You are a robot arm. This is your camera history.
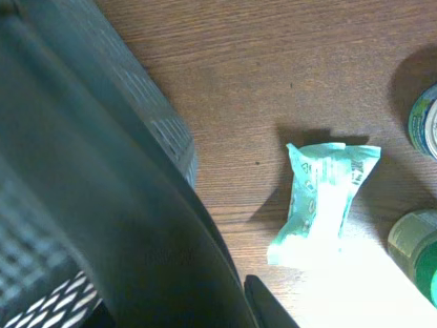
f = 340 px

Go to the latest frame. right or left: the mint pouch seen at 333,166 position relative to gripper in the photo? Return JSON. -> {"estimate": "right"}
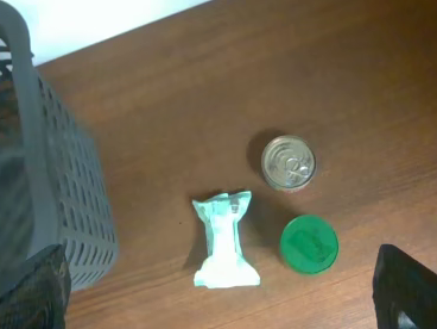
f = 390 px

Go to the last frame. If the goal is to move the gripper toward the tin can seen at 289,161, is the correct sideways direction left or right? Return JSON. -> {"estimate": "right"}
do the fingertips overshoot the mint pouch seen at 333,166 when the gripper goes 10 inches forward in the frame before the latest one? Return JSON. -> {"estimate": true}
